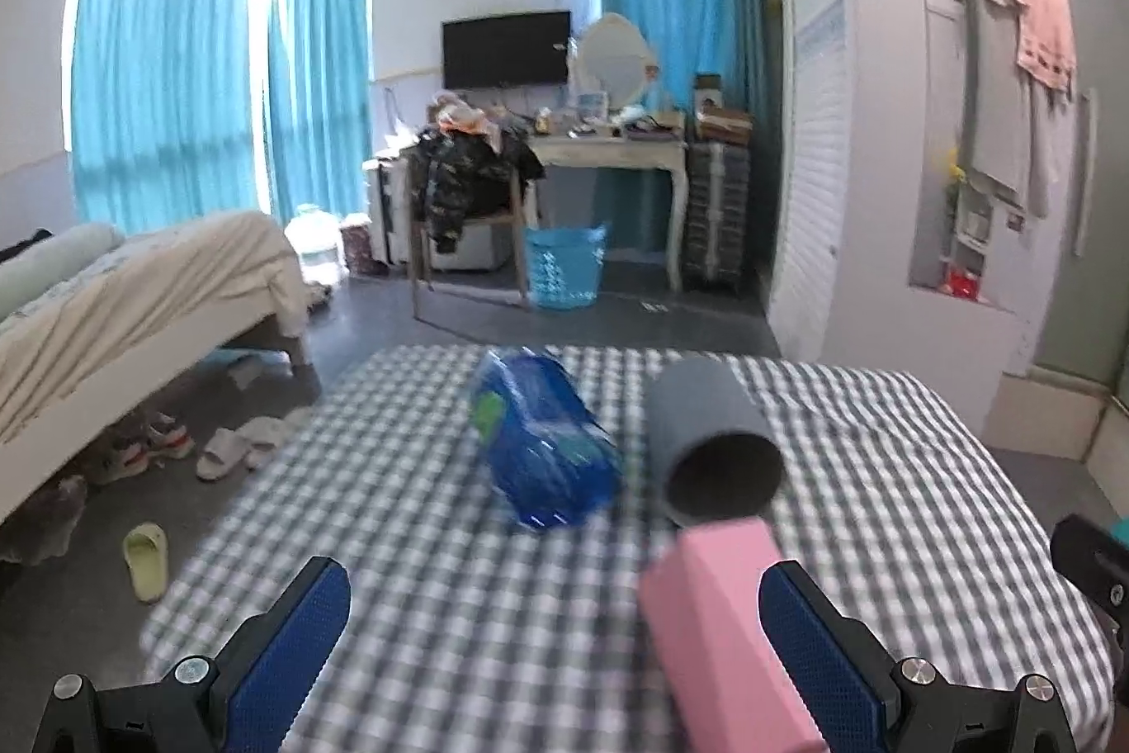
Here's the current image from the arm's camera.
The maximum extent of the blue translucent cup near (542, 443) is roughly 0.116 m.
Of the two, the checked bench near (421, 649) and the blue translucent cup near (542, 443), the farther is the blue translucent cup.
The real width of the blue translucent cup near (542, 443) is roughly 0.059 m.
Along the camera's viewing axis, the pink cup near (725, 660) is 0.152 m out.
